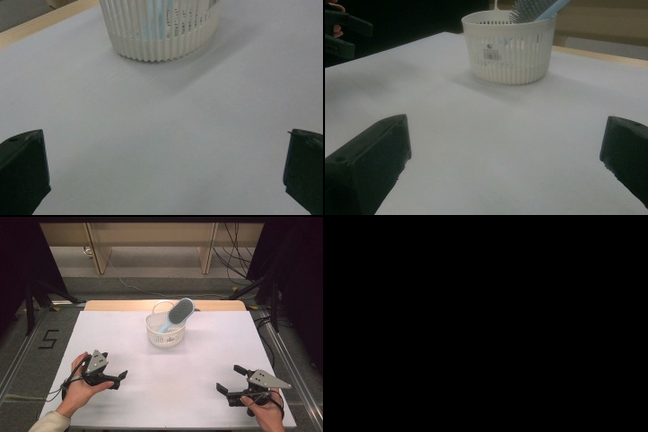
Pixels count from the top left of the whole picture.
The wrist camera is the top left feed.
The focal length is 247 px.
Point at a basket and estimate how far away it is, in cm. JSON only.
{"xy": [161, 18], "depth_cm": 23.7}
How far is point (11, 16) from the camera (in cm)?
197.8
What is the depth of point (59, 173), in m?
0.201
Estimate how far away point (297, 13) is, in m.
0.331
